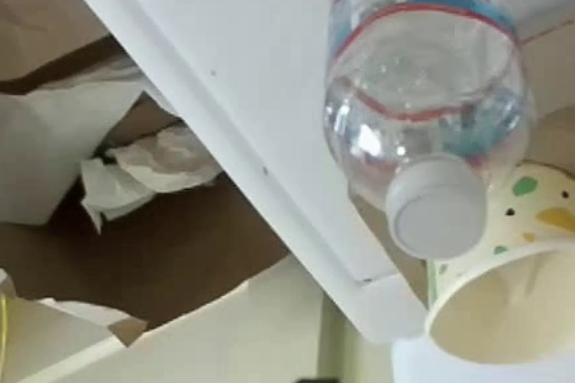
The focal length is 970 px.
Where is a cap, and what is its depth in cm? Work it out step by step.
Position in the image: (434, 200)
Edge pixels: (435, 156), (435, 259)
Apparent size = 259 - 156 = 103 px
True size ≈ 2.7 cm
Depth = focal length * true size / apparent size = 970 * 2.7 / 103 = 25.4 cm
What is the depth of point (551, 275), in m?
0.44
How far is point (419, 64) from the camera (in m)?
0.25
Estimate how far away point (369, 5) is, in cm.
26.8
